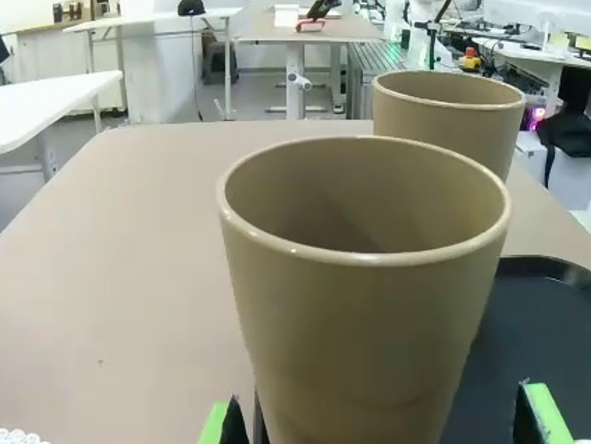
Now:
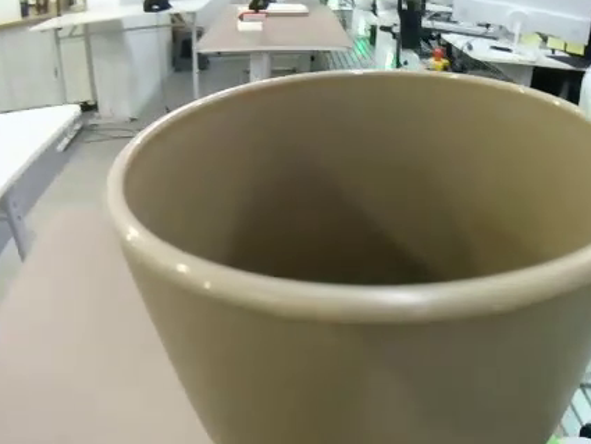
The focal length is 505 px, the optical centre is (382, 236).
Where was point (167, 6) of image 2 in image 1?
[201, 11]
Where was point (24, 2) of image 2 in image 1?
[57, 7]
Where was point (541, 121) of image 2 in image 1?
moved
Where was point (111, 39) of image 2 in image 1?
[143, 44]
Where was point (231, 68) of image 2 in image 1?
[262, 84]
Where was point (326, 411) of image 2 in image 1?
on the gripper
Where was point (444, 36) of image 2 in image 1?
[474, 39]
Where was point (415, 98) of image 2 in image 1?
moved
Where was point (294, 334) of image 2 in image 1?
on the gripper
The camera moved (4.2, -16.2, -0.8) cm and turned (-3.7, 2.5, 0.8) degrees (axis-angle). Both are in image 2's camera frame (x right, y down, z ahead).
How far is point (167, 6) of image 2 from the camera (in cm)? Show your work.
Match in image 1: (201, 11)
Lens distortion: too large to triangulate
Depth by eye ≈ 256.3 cm
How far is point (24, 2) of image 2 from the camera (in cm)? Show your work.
Match in image 1: (57, 7)
Lens distortion: too large to triangulate
Depth by eye ≈ 292.3 cm
